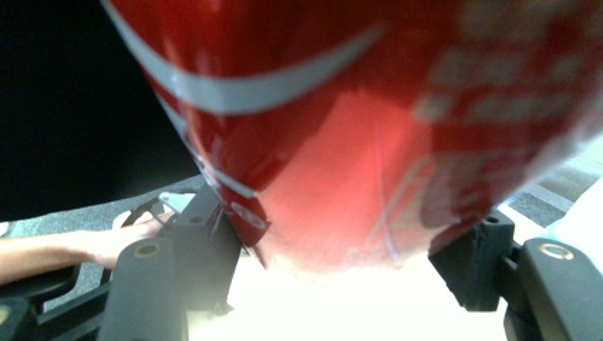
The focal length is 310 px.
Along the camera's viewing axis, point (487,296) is 75 millimeters out.
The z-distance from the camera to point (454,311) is 372 millimeters.
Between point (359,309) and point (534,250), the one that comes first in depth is point (534,250).
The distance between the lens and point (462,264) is 77 millimeters.
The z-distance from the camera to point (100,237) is 372 millimeters.
